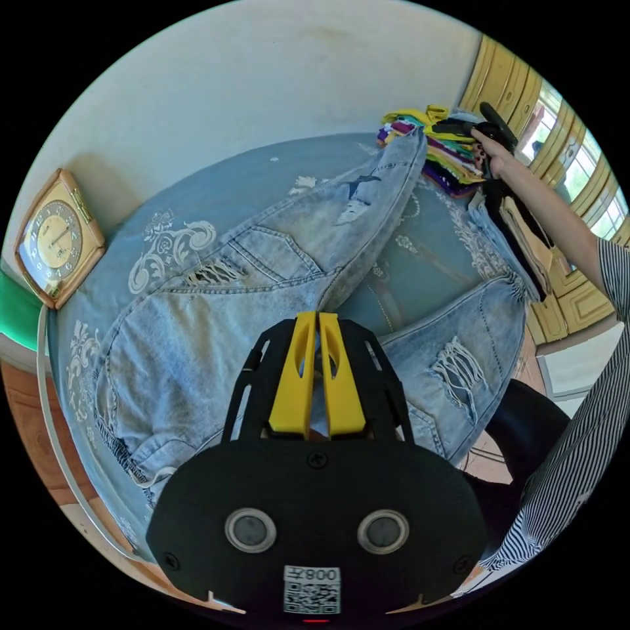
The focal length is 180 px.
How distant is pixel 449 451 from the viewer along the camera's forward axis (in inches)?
10.20

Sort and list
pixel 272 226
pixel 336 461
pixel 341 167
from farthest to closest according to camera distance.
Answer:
pixel 341 167, pixel 272 226, pixel 336 461

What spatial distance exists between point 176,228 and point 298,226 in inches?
13.73

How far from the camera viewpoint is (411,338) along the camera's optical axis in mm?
332

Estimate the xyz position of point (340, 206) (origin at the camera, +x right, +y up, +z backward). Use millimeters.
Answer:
(65, 308, -442)

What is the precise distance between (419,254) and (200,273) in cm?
52.8

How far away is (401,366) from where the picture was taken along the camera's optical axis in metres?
0.316

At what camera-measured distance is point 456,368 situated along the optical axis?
1.038 ft

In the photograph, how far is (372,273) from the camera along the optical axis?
0.382 meters

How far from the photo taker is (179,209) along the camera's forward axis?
0.409m

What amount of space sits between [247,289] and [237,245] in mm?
120

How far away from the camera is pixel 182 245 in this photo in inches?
14.68

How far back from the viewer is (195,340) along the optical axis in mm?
302

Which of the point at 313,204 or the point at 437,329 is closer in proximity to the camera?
the point at 437,329

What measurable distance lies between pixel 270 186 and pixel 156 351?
519mm

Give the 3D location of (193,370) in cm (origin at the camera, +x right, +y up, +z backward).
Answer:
(-22.2, -9.0, -28.1)

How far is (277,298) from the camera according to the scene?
1.136 ft

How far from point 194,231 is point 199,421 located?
442 mm

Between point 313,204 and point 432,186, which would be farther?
point 432,186

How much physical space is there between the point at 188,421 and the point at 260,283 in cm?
29.1

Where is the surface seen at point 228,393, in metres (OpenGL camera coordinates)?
(-0.147, -0.121, -0.271)

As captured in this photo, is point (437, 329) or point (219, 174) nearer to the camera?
point (437, 329)

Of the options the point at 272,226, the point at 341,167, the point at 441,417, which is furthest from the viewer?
the point at 341,167
